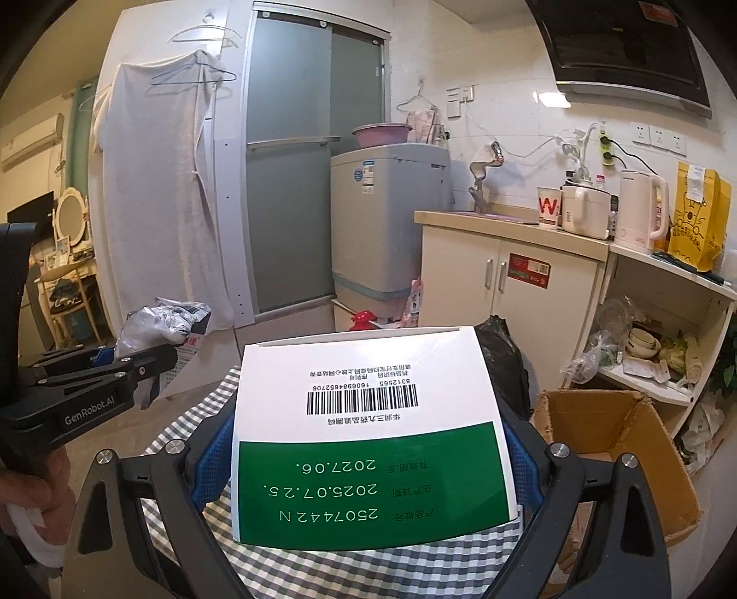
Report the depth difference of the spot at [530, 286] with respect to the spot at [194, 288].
-11.6 inches

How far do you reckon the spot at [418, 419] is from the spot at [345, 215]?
51.7 inches

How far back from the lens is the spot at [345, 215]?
51.2 inches

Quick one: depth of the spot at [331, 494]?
2.8 inches

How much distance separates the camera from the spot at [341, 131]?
53.5 inches

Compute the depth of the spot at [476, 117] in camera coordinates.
43.5 inches

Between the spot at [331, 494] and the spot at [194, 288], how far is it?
49.7 inches

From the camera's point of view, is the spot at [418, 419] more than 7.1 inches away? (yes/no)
No

